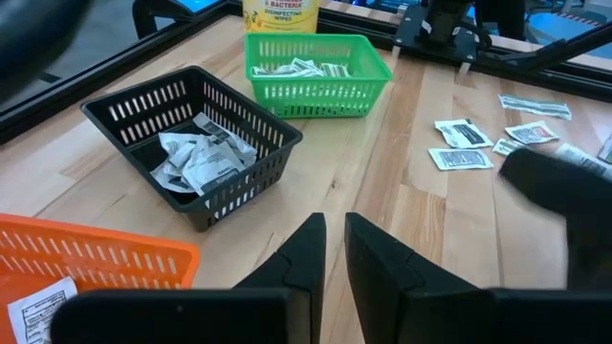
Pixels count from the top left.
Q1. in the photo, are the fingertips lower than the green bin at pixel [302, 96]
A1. Yes

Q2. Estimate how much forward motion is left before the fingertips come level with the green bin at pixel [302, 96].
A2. About 24.3 cm

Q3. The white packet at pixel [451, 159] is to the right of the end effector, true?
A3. Yes

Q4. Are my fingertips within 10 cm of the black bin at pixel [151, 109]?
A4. No

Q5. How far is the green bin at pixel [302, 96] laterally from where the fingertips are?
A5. Left by 1.7 cm

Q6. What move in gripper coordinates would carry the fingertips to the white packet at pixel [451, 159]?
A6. Right by 14.2 cm; down by 4.1 cm; forward by 21.9 cm

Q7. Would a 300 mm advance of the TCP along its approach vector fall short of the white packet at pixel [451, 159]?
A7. No

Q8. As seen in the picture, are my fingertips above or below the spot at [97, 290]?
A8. Above

